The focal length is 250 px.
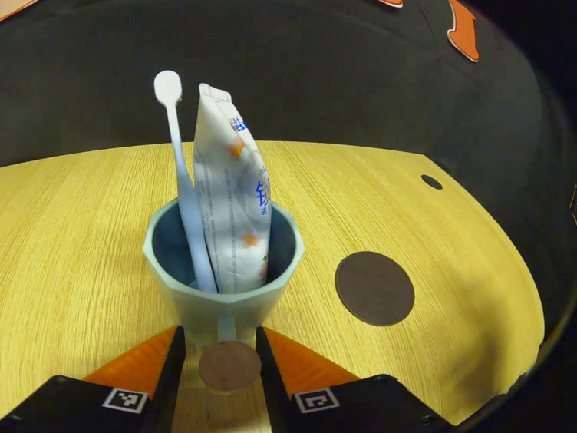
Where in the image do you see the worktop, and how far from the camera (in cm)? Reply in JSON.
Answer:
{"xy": [37, 248], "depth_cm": 15.6}

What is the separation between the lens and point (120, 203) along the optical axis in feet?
0.797

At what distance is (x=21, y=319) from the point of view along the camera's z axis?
9.6 cm

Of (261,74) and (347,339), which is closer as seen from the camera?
(347,339)

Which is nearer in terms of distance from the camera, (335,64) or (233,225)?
(233,225)

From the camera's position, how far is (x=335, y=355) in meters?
0.168

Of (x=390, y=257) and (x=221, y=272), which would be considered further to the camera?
(x=390, y=257)

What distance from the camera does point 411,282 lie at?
0.245m

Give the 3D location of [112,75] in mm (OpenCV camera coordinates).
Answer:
(-244, -255, 244)

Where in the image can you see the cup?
[222,290]

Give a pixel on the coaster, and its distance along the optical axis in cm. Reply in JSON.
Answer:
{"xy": [374, 287], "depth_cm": 23.0}

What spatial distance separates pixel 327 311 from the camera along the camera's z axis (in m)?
0.200

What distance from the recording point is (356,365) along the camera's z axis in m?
0.163

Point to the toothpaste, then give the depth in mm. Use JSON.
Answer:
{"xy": [233, 203], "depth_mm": 117}

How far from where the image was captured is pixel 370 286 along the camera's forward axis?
0.753ft

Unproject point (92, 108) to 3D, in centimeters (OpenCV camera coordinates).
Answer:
(-30.0, -21.1, 26.9)

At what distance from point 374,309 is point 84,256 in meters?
0.286

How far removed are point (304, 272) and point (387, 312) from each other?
0.319 feet

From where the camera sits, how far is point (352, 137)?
50.8cm

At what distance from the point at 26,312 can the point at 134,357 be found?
0.151 m

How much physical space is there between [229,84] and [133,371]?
419mm

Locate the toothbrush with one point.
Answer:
(182, 186)
